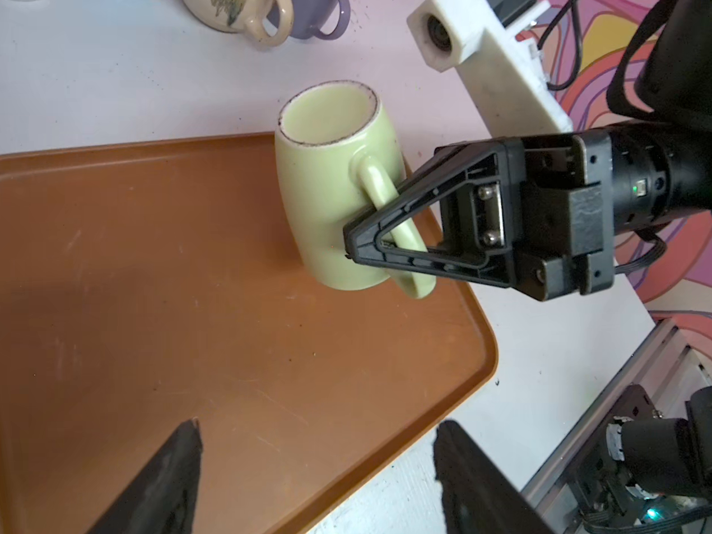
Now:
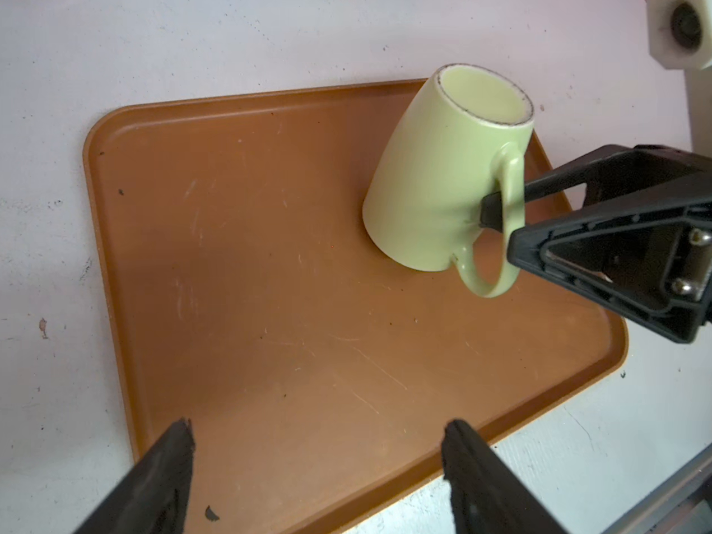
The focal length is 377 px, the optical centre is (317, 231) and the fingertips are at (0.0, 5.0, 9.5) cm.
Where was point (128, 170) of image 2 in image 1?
out of view
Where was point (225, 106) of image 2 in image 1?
[113, 154]
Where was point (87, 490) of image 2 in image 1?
out of view
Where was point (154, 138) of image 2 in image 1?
[31, 187]
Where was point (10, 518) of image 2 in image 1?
out of view
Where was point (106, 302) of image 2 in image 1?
out of view
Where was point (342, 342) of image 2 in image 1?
[242, 384]
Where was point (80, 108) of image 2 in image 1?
out of view
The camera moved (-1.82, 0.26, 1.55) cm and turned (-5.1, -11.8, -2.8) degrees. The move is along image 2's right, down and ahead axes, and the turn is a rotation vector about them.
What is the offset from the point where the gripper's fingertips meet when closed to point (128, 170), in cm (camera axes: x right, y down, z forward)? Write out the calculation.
Match in image 1: out of view, so can't triangulate
Depth ≈ 24.6 cm
Right of the camera ≈ -12.4 cm
Down from the camera ≈ -3.7 cm
From the fingertips = (right, down, depth) − fingertips = (-12.4, -3.7, 24.6) − (0.0, 5.0, 9.5) = (-12.4, -8.7, 15.1) cm
Would closing now pinch that exact spot? no
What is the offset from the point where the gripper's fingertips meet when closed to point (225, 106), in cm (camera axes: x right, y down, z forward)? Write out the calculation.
Match in image 1: (113, 154)
Lens distortion: small
Corrected for the turn = (113, 154) rotated by (5.1, 11.8, 2.8) degrees = (206, 119)
Shift in x = 206 − 225 = -19 px
Pixels from centre = 206 − 317 = -111 px
Depth = (focal length × move right − pixels from centre × move ahead) / shift = (377 × (-1.82) − (-111) × 1.55) / (-19) = (-686.14 − (-172.05)) / (-19) = -514.09 / (-19) = 27.1 cm
Right of the camera ≈ -6.6 cm
Down from the camera ≈ -8.4 cm
From the fingertips = (right, down, depth) − fingertips = (-6.6, -8.4, 27.1) − (0.0, 5.0, 9.5) = (-6.6, -13.4, 17.6) cm
Would closing now pinch that exact spot? no
